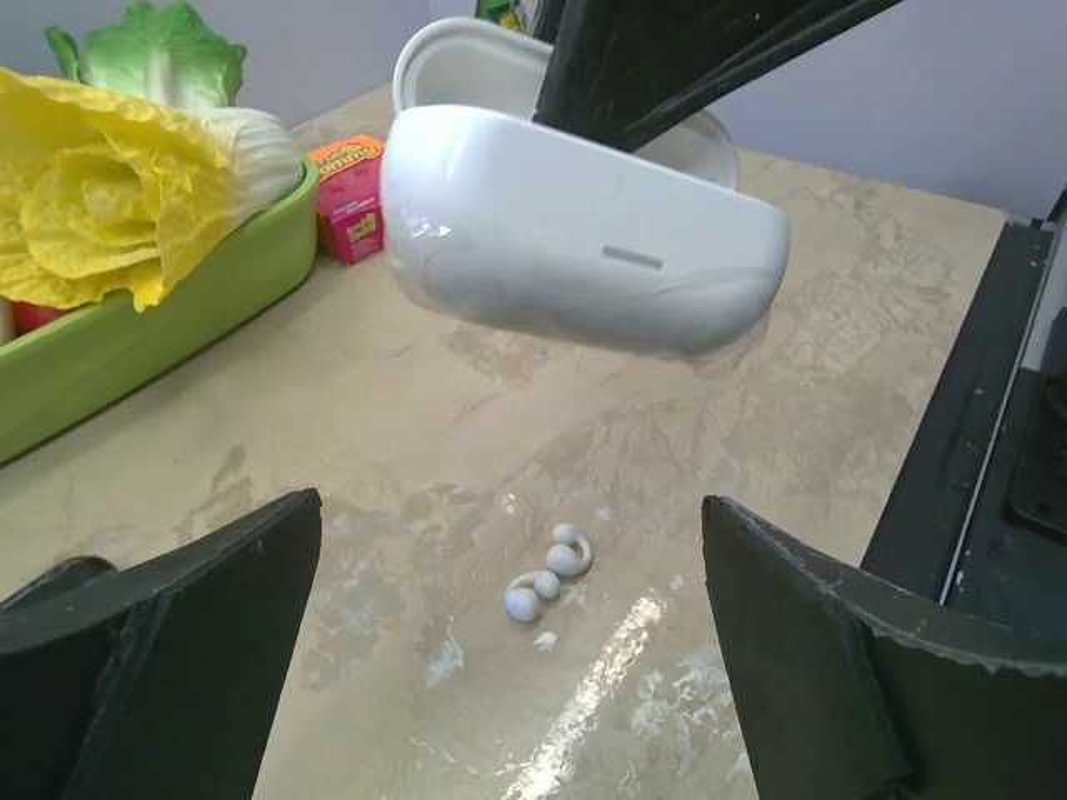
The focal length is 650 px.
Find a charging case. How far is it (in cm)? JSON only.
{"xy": [530, 229], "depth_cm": 8.4}
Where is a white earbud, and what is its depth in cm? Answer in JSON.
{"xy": [520, 599], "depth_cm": 30.6}
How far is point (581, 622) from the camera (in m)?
0.309
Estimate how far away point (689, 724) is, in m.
0.274
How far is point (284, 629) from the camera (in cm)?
12.6
